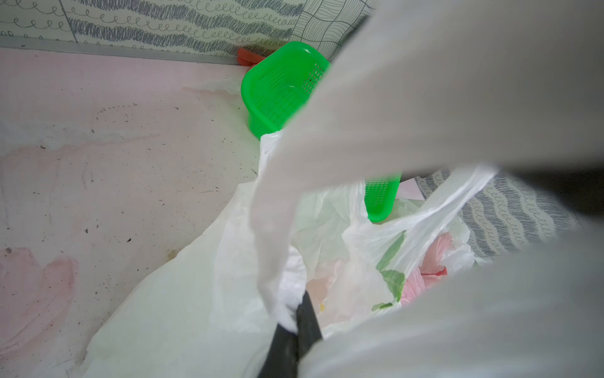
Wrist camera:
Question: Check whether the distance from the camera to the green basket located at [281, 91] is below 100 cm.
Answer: yes

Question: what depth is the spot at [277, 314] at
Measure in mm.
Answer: 78

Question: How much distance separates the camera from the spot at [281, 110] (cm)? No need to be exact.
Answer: 51

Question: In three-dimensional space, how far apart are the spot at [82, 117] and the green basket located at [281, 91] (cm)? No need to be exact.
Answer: 37

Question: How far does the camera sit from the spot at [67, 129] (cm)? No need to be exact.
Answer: 31

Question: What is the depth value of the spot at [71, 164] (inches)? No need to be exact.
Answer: 12

